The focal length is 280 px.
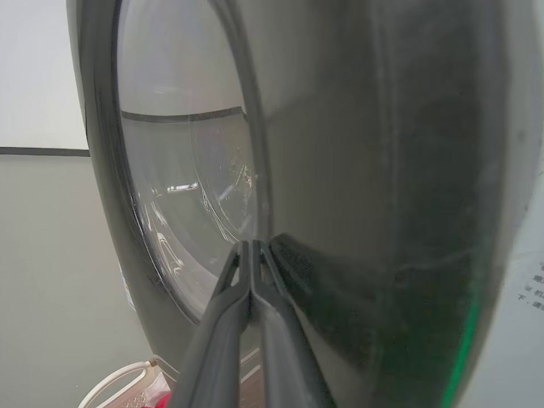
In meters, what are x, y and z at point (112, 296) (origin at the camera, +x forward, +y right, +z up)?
(0.667, -0.411, -0.240)

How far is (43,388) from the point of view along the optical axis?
0.452m

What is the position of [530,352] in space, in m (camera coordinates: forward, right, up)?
(0.161, 0.142, -0.081)

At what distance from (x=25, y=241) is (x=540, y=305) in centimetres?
113.5

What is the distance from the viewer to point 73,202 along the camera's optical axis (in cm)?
102.6

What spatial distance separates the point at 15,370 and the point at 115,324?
0.198 meters

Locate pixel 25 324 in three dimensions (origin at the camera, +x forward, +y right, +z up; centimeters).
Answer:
(55.5, -56.1, -27.7)

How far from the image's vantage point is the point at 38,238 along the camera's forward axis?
2.678 feet

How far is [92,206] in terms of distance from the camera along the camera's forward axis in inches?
40.15

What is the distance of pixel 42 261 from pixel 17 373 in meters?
0.364

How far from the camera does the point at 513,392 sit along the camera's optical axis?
171mm

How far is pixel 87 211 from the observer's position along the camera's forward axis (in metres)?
0.989

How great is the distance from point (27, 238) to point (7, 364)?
19.05 inches

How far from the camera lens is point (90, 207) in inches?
39.87

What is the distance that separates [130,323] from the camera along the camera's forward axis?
0.610 meters

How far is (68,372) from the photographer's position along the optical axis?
48.8 cm

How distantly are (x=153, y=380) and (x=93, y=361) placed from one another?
241mm
